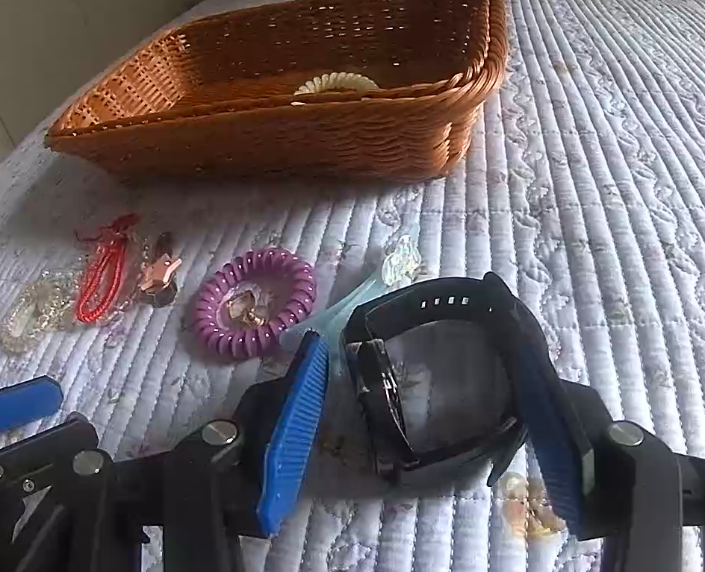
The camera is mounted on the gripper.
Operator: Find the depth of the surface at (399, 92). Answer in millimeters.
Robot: 165 mm
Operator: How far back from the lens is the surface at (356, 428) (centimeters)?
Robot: 15.1 cm
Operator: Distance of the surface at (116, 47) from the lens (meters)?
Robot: 1.258 m
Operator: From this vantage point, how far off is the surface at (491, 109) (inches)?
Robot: 10.3 in
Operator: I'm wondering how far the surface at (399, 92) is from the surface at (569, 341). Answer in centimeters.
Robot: 11.4 cm
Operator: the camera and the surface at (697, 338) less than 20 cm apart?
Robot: yes
